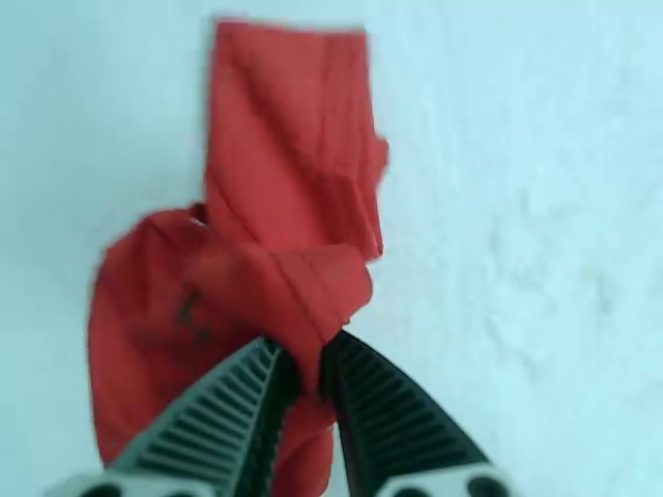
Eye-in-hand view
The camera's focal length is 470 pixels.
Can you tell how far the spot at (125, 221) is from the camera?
Approximately 10.2 in

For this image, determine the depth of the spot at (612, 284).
Approximately 8.4 in

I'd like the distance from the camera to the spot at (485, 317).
Approximately 9.0 in

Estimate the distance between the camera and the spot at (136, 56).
Approximately 9.3 in

